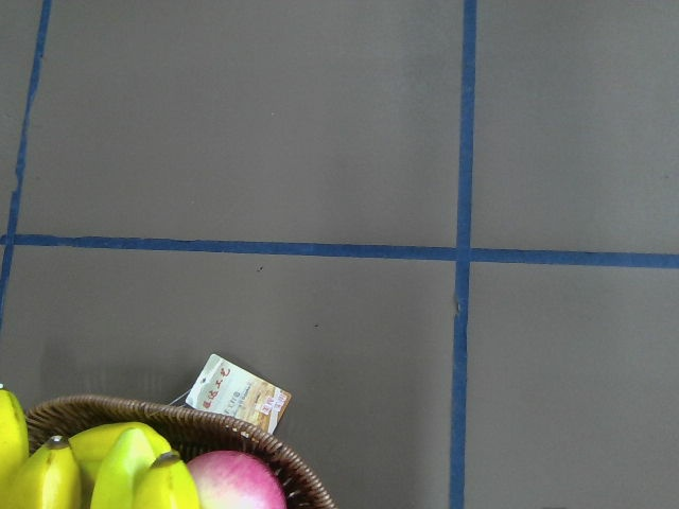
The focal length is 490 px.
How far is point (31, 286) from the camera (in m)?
0.438
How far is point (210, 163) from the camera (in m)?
0.420
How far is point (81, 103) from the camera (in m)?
0.453
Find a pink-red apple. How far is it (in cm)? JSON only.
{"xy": [234, 484], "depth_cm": 30.9}
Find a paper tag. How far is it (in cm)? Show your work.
Pixel: (237, 393)
Edge pixels: (197, 377), (279, 421)
Size in the image = sqrt((279 - 197)**2 + (421 - 377)**2) = 93 px
True size ~ 7.4 cm
Depth = focal length * true size / size in the image = 490 * 7.4 / 93 = 39.0 cm
